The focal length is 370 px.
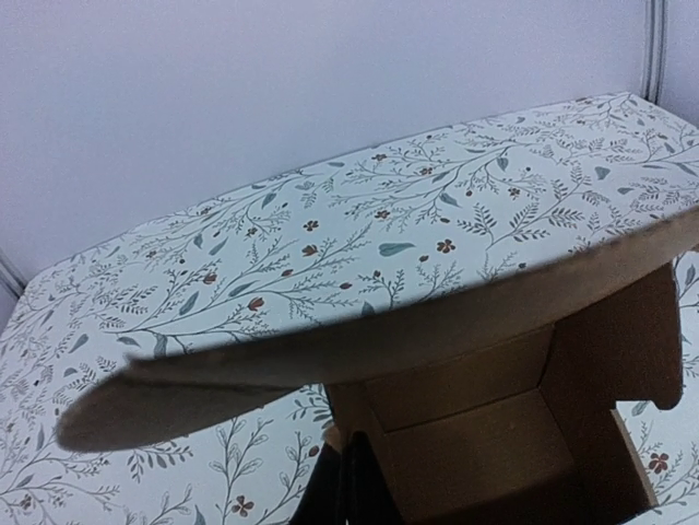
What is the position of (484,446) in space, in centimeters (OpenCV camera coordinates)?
(7.7, 10.6, 18.1)

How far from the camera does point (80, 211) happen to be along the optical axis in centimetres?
45.2

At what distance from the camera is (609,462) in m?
0.120

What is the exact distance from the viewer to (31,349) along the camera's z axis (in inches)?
13.49

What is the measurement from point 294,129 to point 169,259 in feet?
0.737

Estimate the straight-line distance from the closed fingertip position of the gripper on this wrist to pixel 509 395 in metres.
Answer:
0.142

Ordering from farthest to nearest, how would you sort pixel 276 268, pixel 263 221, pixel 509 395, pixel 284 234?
pixel 263 221 > pixel 284 234 > pixel 276 268 > pixel 509 395

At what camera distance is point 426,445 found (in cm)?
19.0

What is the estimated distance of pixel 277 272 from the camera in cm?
33.9

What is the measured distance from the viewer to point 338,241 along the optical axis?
354mm

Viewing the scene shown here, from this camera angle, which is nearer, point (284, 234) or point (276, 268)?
point (276, 268)

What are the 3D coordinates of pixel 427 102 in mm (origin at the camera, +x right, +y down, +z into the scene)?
(110, -209, 467)

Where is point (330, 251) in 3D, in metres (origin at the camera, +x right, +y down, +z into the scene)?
(-0.015, -0.005, 0.346)

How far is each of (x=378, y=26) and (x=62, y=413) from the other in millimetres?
543

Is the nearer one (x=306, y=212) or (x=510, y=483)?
(x=510, y=483)

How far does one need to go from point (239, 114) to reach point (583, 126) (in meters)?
0.464

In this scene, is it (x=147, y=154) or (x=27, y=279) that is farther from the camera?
(x=27, y=279)

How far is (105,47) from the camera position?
0.334 metres

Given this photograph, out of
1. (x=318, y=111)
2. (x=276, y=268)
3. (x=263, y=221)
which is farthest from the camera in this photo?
(x=318, y=111)

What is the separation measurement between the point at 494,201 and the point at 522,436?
0.233 m

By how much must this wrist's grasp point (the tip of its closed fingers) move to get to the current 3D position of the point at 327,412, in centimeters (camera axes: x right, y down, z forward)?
(-1.3, 4.7, 13.2)

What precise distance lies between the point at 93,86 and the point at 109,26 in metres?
0.079

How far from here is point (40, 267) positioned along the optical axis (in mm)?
485

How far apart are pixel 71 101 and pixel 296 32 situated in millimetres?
301

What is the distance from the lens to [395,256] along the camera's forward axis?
32.0 centimetres

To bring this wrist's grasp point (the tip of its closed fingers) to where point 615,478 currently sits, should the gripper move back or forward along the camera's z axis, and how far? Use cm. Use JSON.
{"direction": "forward", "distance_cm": 2.1}

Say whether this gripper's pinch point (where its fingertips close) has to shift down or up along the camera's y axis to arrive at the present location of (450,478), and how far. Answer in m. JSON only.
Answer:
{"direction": "down", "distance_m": 0.069}
